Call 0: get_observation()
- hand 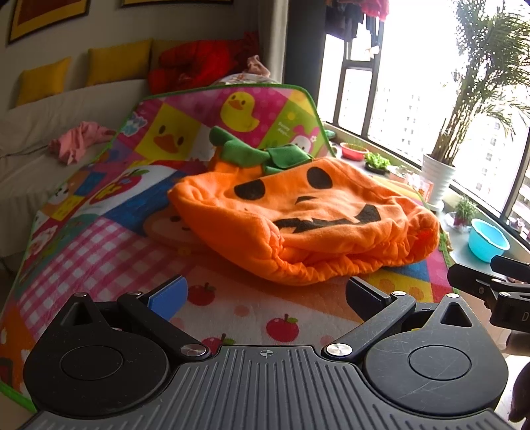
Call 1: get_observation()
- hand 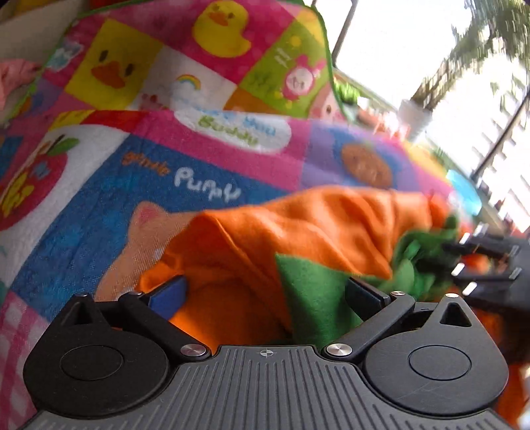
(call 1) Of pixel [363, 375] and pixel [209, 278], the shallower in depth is pixel [363, 375].
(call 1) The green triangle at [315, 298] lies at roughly 12.9 centimetres from the camera.
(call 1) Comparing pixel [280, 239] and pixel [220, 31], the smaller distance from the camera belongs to pixel [280, 239].
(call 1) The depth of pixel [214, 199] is 21.5 centimetres.
